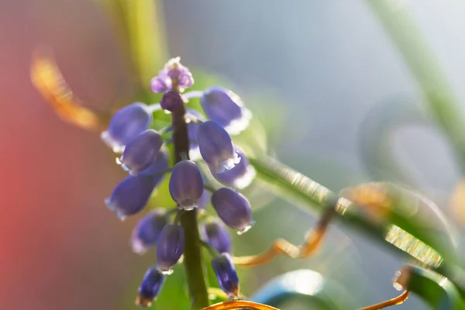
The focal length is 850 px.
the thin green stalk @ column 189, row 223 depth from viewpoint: 9.3 centimeters
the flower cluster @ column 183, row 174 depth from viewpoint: 8.9 centimeters
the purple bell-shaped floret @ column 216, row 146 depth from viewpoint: 9.1 centimeters
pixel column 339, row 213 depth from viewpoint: 11.6 centimeters
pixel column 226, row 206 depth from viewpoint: 9.3 centimeters
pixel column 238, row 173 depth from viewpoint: 9.7 centimeters
